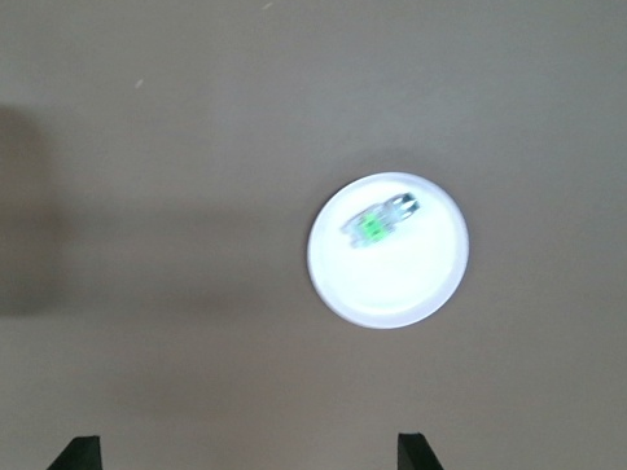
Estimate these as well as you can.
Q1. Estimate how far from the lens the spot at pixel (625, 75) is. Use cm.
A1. That's 58.9 cm.

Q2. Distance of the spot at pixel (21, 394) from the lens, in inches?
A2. Looks like 24.3 in.

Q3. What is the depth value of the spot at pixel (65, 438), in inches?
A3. 24.8 in from the camera.

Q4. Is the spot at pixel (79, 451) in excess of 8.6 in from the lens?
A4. no

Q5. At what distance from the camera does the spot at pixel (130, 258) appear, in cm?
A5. Close to 59.8 cm.

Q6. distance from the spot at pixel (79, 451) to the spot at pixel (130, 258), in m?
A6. Around 0.495 m.

